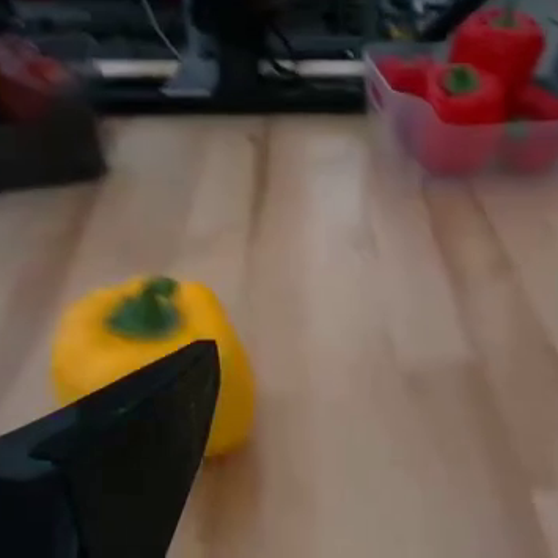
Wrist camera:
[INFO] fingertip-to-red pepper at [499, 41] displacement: right 10.4 cm, up 9.7 cm and forward 35.7 cm
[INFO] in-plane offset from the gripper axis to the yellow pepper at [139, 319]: left 9.4 cm and down 2.5 cm
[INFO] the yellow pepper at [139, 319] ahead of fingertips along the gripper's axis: 8.1 cm
